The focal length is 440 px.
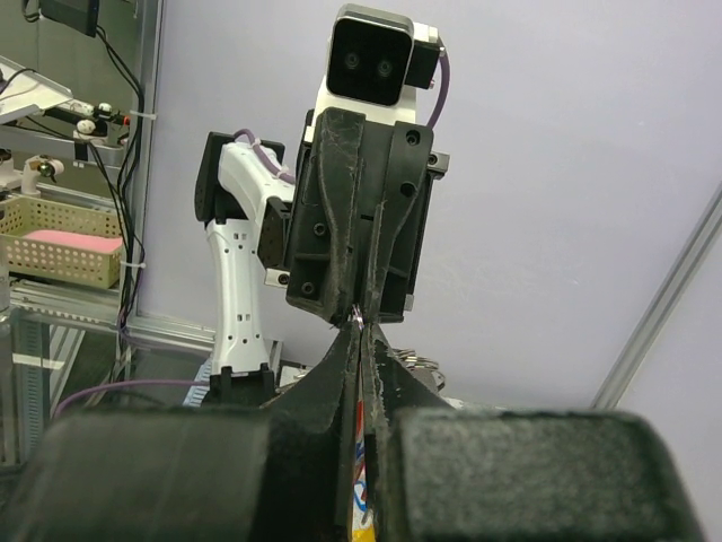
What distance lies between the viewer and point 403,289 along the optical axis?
0.729ft

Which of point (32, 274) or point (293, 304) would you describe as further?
point (32, 274)

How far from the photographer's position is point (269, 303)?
2.828 ft

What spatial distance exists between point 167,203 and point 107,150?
119mm

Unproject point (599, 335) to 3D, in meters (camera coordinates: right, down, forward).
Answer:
(0.494, 0.126, 0.923)

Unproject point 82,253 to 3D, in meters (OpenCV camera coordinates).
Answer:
(-0.544, -0.044, 0.844)

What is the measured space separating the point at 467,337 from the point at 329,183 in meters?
0.754

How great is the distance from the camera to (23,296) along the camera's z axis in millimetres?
798

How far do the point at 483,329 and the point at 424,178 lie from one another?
2.368ft

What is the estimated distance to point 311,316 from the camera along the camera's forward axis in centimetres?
87.8

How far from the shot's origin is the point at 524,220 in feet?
2.662

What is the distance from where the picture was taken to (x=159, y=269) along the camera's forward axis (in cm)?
80.3

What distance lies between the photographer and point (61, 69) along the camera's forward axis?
1.971m

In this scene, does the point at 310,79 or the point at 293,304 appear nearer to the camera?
the point at 293,304

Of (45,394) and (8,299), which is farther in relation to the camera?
(45,394)

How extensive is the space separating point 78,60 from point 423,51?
234.4 centimetres

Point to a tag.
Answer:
(363, 453)

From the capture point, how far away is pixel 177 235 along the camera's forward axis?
78.0 cm
